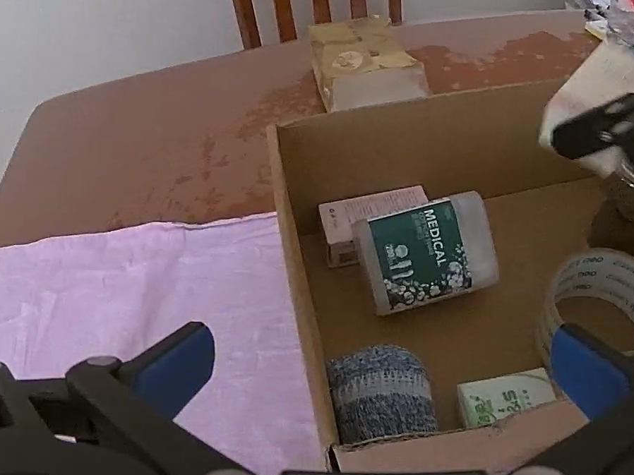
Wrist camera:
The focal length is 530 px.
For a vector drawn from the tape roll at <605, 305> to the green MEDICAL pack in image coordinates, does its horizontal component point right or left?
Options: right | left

left

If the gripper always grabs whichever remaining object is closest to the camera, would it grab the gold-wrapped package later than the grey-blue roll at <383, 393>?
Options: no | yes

yes

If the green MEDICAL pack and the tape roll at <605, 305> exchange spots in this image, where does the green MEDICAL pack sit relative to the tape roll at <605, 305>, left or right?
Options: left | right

right

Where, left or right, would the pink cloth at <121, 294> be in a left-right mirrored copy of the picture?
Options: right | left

right

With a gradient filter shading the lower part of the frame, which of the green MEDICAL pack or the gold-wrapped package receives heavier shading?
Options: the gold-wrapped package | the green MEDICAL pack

the green MEDICAL pack

